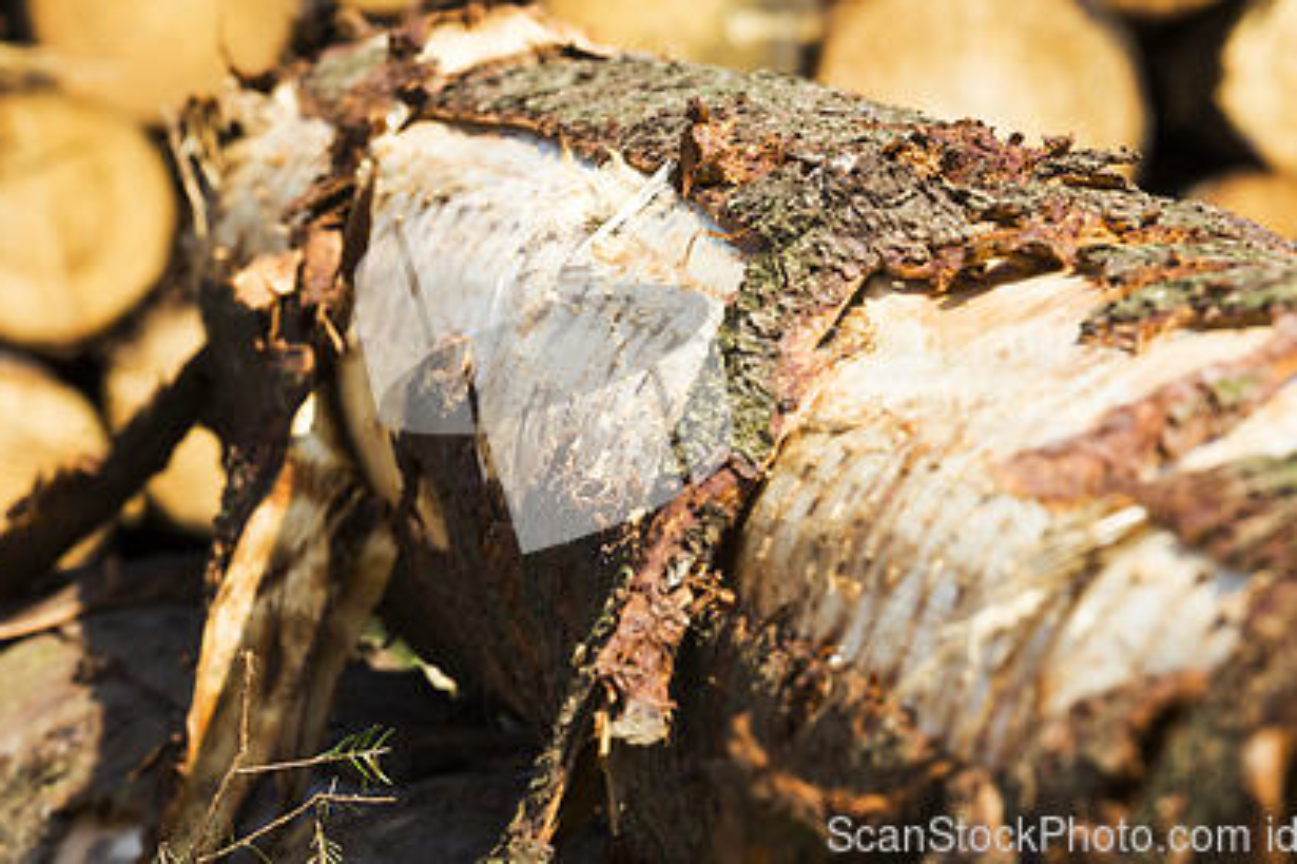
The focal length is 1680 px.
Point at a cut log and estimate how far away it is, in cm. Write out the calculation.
Pixel: (988, 49)
Endpoints: (833, 7), (1143, 90)
Apparent size = sqrt((1143 - 833)**2 + (90 - 7)**2) = 321 px
Actual size ~ 24.0 cm
Distance from the camera = focal length * actual size / apparent size = 1680 * 24.0 / 321 = 125.6 cm
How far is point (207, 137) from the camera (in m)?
0.850
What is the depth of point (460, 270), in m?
0.660
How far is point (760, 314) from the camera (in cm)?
55.9
